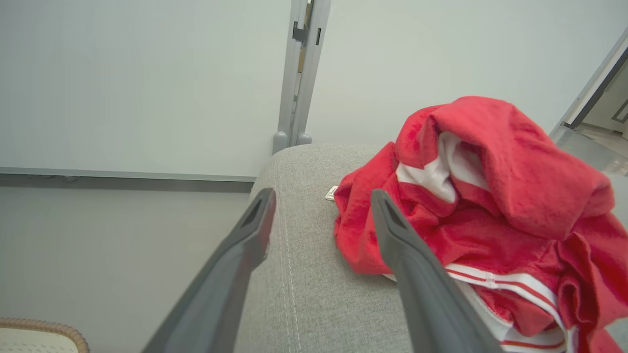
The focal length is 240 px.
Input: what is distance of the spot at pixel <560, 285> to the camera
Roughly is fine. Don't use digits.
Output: fifteen centimetres
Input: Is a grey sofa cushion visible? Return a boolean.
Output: true
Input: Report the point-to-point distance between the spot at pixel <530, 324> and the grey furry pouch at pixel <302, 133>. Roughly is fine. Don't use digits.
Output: can't see any grey furry pouch
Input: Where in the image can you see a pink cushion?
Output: no pink cushion visible
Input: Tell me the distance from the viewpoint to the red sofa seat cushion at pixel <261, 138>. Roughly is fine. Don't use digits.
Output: not in this picture
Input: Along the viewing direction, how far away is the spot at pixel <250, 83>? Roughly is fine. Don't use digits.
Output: fifty-eight centimetres
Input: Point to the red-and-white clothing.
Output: <490, 210>
